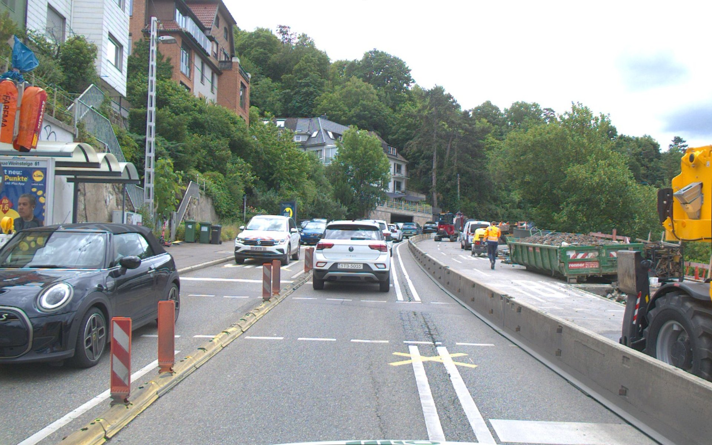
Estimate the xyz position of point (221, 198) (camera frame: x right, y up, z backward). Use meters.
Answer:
(-9.24, 1.31, -39.49)

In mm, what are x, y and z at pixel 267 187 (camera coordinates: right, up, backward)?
(-8135, 2570, -51522)

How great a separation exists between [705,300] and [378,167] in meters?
70.5

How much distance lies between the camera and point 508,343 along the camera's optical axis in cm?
791

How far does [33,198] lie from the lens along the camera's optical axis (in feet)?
40.5

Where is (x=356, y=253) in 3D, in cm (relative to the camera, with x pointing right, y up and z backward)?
(-12, -69, -1269)

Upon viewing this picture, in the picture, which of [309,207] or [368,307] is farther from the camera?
[309,207]

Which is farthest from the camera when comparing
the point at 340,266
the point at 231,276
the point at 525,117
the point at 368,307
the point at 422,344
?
the point at 525,117

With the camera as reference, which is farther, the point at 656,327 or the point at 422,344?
the point at 422,344

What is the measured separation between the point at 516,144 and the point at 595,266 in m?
25.6

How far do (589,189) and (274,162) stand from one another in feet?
84.6

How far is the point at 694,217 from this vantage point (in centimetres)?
623

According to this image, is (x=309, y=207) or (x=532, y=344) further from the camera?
(x=309, y=207)

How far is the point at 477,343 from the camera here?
7.92 metres

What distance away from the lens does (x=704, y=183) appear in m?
6.00

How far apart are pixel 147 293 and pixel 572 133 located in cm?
3626

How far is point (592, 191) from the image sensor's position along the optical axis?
122 ft

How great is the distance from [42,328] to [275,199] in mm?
41824

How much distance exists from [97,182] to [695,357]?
15.9m

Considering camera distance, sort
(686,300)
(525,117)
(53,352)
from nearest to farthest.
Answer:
(686,300) → (53,352) → (525,117)

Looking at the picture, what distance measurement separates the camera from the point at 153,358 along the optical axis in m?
6.65

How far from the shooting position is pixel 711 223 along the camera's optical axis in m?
5.66

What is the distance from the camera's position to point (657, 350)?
5.53 meters
